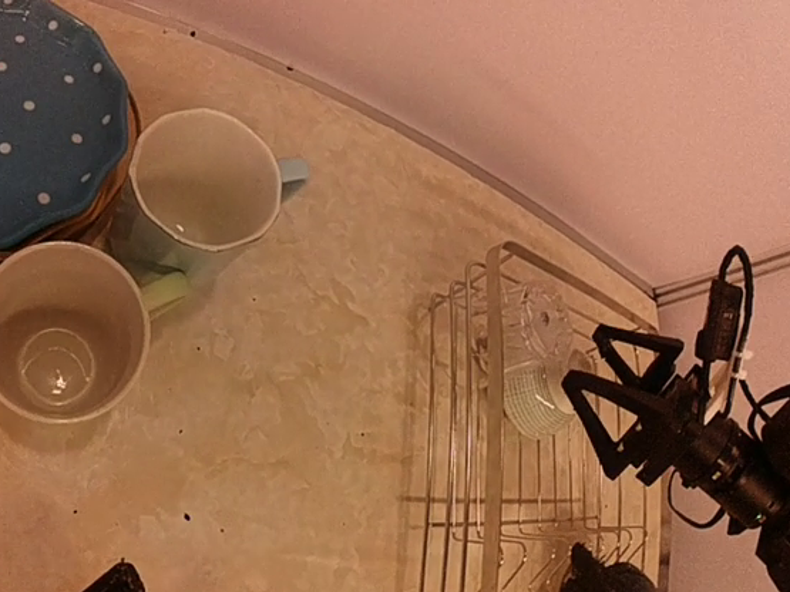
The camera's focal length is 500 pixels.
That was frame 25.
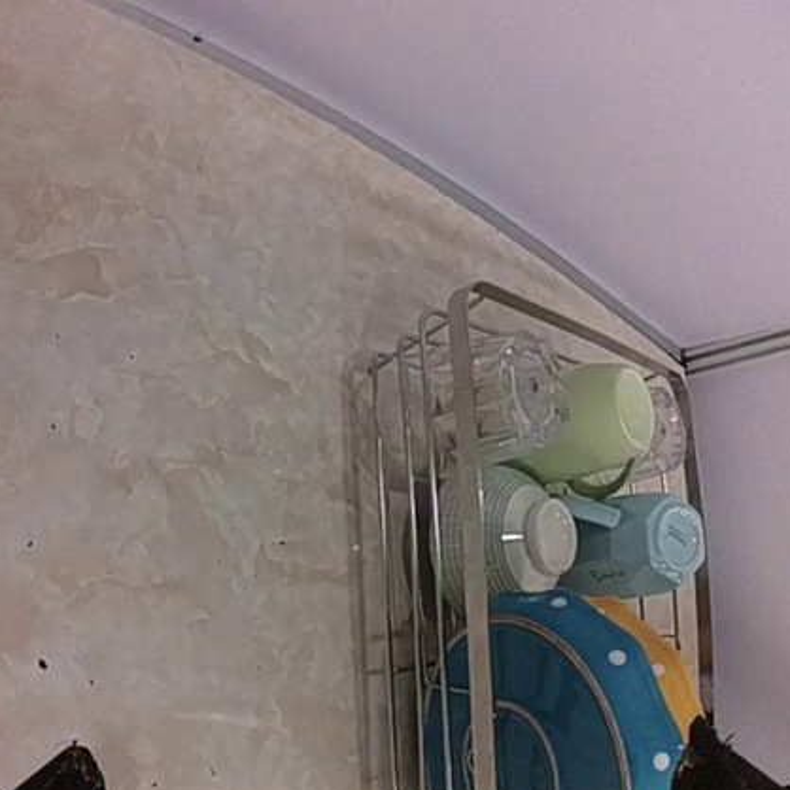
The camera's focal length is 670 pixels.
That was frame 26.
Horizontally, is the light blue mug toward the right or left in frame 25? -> left
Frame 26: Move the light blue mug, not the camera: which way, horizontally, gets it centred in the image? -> left
